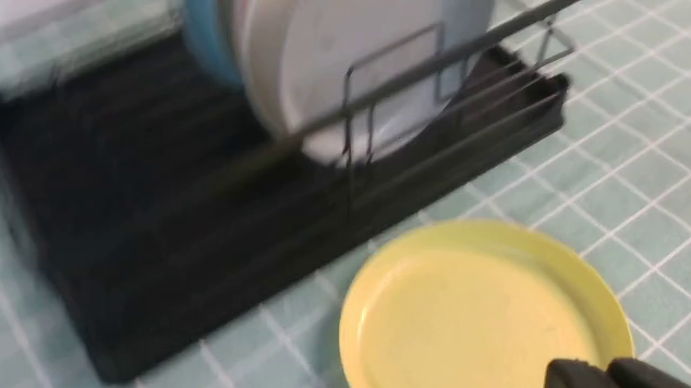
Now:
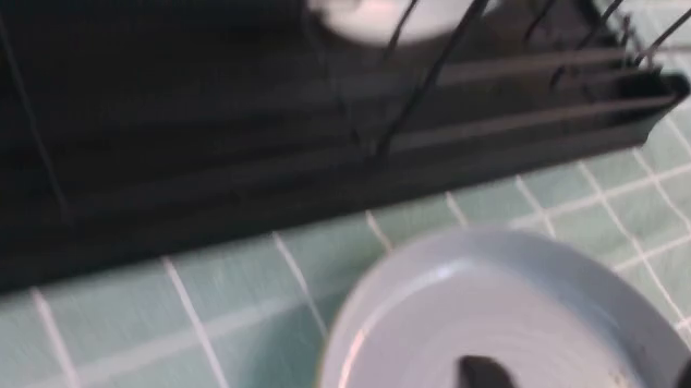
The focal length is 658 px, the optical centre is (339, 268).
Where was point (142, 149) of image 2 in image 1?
[225, 245]
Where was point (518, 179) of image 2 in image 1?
[468, 184]
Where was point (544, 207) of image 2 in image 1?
[488, 195]
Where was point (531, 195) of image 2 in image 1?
[478, 191]
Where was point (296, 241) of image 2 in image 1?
[329, 270]
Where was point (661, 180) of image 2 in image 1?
[580, 144]
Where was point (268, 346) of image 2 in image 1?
[324, 333]
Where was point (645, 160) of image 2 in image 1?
[566, 135]
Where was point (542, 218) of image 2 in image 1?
[486, 203]
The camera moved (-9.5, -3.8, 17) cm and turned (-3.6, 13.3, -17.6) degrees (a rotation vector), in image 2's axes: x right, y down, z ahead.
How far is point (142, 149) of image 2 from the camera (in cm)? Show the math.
Match in image 1: (225, 245)
Lens distortion: small
With the camera's turn undone = (225, 245) rotated by (3.6, -13.3, 17.6) degrees = (80, 140)
Shift in x = 80 − 142 = -62 px
Pixels from centre = 80 − 339 = -259 px
Depth = (focal length × move right − pixels from centre × move ahead) ÷ shift = (658 × (-9.5) − (-259) × 17) ÷ (-62) = (-6251 − (-4403)) ÷ (-62) = -1848 ÷ (-62) = 29.8 cm
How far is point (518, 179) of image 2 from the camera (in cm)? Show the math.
Match in image 1: (468, 184)
Lens distortion: small
With the camera's turn undone = (468, 184) rotated by (3.6, -13.3, 17.6) degrees = (342, 164)
Shift in x = 342 − 518 = -176 px
Pixels from centre = 342 − 339 = 3 px
Depth = (focal length × move right − pixels from centre × move ahead) ÷ shift = (658 × (-9.5) − 3 × 17) ÷ (-176) = (-6251 − 51) ÷ (-176) = -6302 ÷ (-176) = 35.8 cm
